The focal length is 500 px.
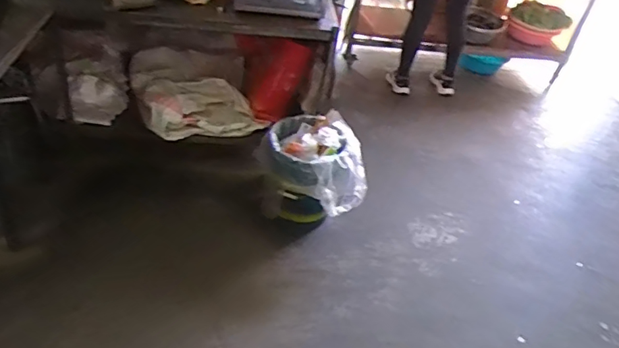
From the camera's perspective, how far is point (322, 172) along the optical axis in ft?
5.860

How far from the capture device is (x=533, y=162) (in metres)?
2.658

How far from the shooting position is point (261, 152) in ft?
6.440

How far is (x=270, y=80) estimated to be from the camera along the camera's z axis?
2.124m

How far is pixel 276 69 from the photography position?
2.092 metres

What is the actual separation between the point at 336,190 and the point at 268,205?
312mm

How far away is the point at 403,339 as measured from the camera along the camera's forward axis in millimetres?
1728

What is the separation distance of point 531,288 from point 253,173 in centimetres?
120.5

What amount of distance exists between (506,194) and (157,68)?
1.750 meters

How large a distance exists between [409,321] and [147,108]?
1239 mm

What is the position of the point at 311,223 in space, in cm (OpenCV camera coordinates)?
(0.9, 20.1, 203.4)

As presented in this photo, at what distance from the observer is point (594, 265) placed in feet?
7.020

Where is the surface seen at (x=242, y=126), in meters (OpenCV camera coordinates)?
(-0.282, -0.199, 2.130)

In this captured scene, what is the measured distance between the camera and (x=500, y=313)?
1.868m

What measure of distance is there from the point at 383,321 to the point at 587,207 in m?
1.339

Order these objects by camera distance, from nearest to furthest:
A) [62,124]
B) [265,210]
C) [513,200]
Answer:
[62,124], [265,210], [513,200]

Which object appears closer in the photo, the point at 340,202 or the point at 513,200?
the point at 340,202

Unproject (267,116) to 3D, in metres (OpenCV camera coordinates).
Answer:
(-0.188, -0.256, 2.263)

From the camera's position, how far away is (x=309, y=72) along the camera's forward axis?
2.199 meters

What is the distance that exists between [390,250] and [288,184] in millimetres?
516

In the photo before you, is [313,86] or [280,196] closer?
[280,196]

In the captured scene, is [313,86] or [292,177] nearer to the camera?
[292,177]

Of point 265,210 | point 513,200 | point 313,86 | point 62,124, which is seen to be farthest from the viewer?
point 513,200
